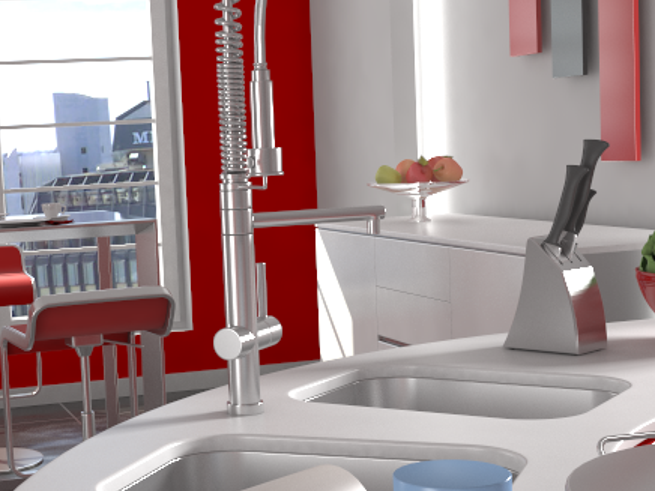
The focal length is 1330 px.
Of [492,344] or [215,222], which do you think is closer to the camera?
[492,344]

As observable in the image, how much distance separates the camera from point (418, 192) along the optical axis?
5.23m

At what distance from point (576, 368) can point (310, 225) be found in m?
4.86

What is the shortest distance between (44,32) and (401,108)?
181 cm

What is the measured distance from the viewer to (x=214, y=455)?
5.26 feet

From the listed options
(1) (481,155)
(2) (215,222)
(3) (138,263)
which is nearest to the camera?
(3) (138,263)

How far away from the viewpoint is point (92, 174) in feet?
21.4

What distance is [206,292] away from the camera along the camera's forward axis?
6.64m

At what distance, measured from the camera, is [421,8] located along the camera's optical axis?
19.9 ft

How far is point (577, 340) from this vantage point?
2090 millimetres

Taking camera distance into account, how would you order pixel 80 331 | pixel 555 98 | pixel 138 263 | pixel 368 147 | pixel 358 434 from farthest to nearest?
pixel 368 147
pixel 555 98
pixel 138 263
pixel 80 331
pixel 358 434

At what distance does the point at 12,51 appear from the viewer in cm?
633

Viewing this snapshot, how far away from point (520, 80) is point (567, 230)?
327cm

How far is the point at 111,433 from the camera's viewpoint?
64.1 inches

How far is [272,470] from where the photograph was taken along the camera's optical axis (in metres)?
1.59

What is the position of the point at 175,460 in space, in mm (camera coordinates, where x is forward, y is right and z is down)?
(1570, -181, 255)

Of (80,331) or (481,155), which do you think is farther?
(481,155)

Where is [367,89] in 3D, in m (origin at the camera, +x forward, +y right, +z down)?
(6.16, 0.18, -0.71)

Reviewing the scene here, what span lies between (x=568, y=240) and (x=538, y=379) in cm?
27

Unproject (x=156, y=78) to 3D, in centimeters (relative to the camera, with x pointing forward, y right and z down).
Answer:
(659, -85, -83)

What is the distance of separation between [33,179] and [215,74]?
1037 mm

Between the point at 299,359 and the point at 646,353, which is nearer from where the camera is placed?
the point at 646,353

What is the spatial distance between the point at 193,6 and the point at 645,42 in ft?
8.66
